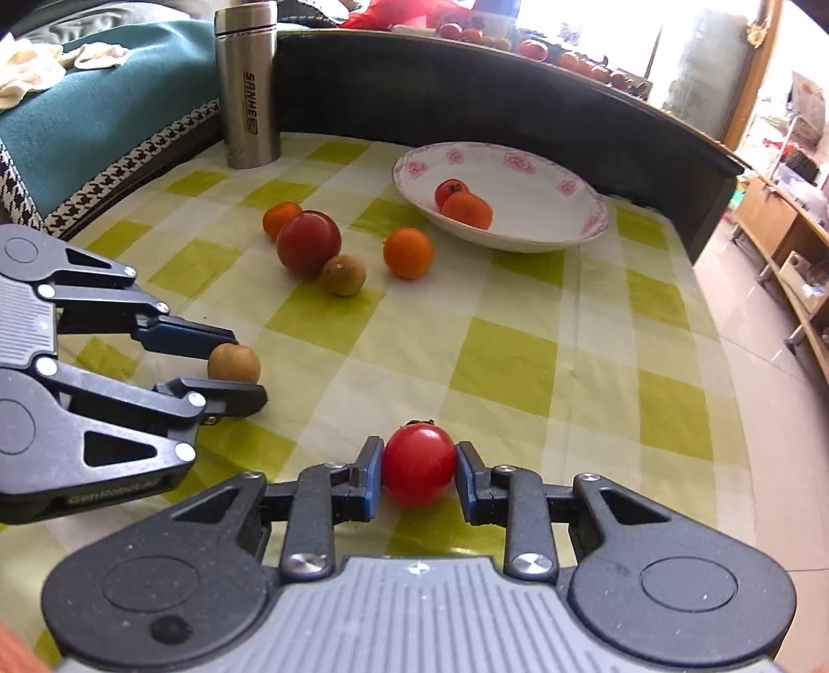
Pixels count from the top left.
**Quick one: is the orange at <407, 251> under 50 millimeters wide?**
Yes

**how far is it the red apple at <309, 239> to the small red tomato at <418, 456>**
Approximately 152 millimeters

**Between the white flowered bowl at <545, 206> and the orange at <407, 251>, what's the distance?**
Approximately 164 millimeters

